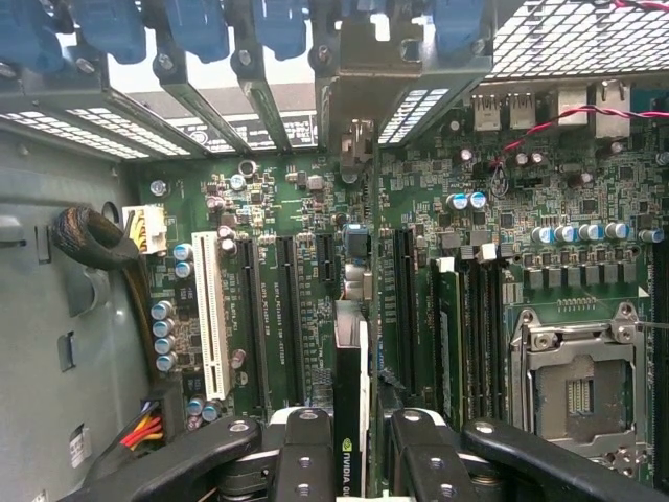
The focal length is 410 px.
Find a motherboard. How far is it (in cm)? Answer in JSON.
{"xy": [496, 269], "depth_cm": 21.7}
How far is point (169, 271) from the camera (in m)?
0.22
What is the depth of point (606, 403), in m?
0.23
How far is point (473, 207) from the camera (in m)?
0.22
